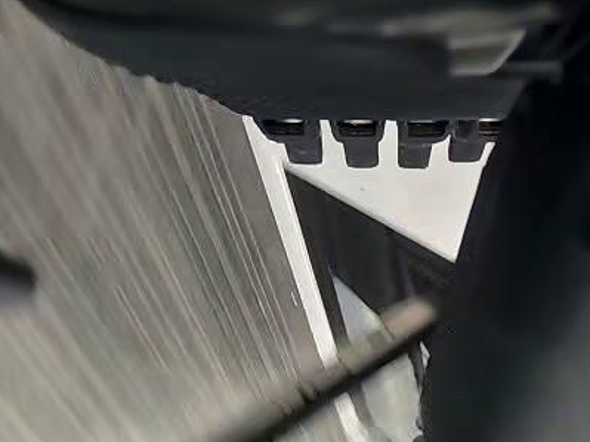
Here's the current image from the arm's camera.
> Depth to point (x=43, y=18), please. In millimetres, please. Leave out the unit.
63
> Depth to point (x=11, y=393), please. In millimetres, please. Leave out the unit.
697
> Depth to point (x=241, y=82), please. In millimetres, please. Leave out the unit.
70
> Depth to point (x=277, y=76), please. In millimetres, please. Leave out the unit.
67
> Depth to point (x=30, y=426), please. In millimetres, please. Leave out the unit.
723
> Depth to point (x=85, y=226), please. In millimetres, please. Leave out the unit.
669
